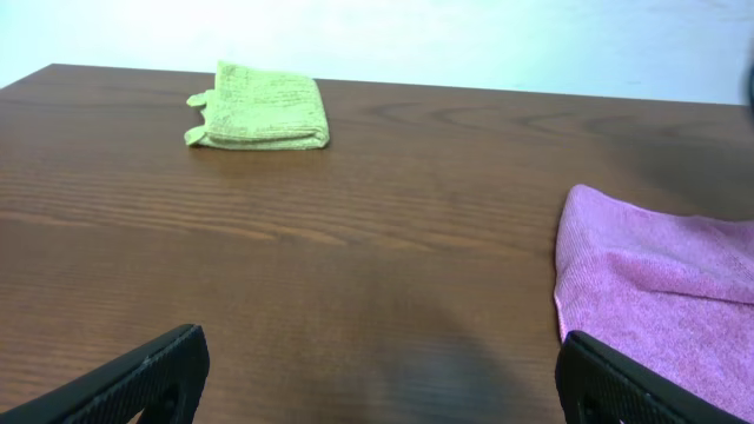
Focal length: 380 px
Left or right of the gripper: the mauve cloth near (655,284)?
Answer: right
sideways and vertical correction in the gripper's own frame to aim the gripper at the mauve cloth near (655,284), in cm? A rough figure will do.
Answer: 22 to the right / 11 down
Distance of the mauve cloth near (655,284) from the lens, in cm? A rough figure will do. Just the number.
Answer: 30
